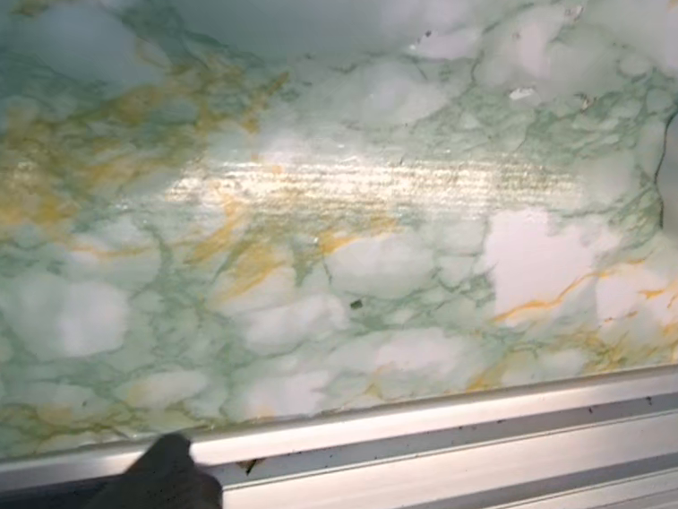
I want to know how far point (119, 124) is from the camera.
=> The camera is 16.2cm from point (119, 124).
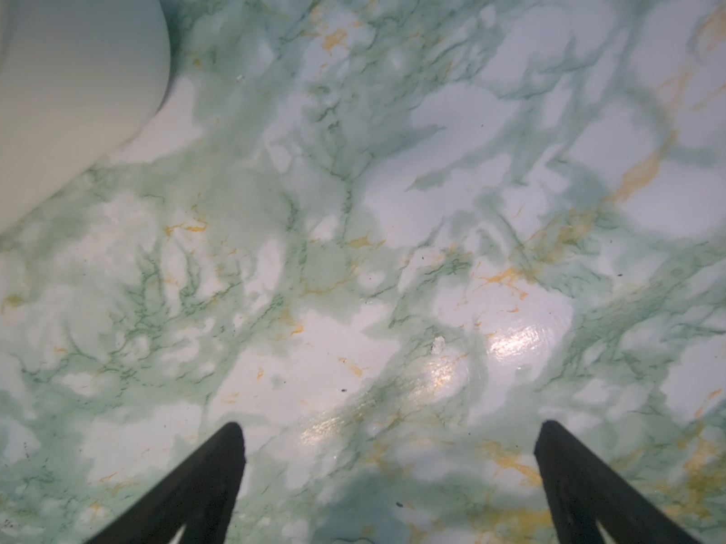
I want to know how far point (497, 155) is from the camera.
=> The camera is 14.8cm from point (497, 155).
